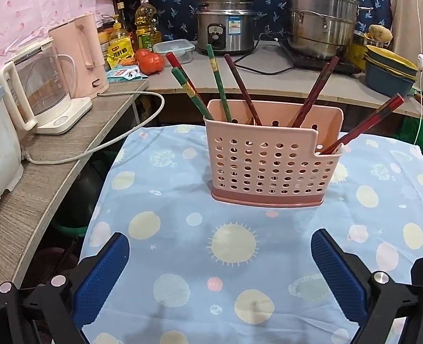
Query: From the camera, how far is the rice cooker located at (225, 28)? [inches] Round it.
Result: 28 inches, roughly.
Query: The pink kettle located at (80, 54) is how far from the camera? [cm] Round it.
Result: The depth is 45 centimeters.
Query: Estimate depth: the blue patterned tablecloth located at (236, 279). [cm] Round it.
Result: 26 centimeters.
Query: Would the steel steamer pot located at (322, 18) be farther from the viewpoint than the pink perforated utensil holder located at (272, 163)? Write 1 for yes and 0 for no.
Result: 1
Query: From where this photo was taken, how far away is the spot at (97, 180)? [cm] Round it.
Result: Roughly 59 centimeters from the viewpoint.
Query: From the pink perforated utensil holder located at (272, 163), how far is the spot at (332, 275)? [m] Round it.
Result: About 0.21 meters apart.
